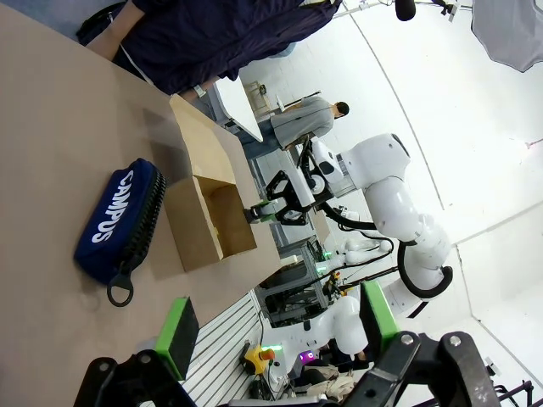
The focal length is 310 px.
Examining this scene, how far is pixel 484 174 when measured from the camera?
3495mm

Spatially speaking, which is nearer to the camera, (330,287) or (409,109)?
(330,287)

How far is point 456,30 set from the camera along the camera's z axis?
3.46m

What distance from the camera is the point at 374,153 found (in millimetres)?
590

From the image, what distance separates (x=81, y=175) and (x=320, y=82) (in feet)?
14.05

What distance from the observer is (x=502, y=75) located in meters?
3.28

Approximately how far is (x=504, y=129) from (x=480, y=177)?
0.82 meters

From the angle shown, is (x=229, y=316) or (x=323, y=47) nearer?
(x=229, y=316)

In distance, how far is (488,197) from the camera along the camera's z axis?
11.459 feet

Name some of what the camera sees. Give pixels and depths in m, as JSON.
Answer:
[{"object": "box", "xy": [204, 216], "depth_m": 0.592}]

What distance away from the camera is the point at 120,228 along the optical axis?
1.202 ft

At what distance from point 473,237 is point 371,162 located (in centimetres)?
399.2

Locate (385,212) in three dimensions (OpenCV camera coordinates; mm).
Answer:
(238, 9, 616)

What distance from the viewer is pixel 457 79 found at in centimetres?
353.0

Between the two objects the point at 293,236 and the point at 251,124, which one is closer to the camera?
the point at 251,124

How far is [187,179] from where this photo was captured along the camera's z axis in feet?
1.97

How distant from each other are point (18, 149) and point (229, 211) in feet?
1.91

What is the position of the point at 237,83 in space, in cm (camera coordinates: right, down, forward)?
(-20.7, -73.9, 171.8)
